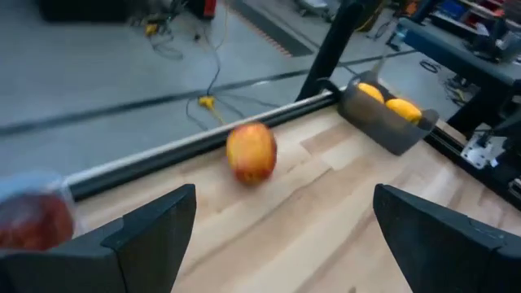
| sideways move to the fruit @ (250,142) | left by 2.8 centimeters |
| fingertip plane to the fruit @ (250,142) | 25.2 centimeters |
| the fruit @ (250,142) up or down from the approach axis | down |
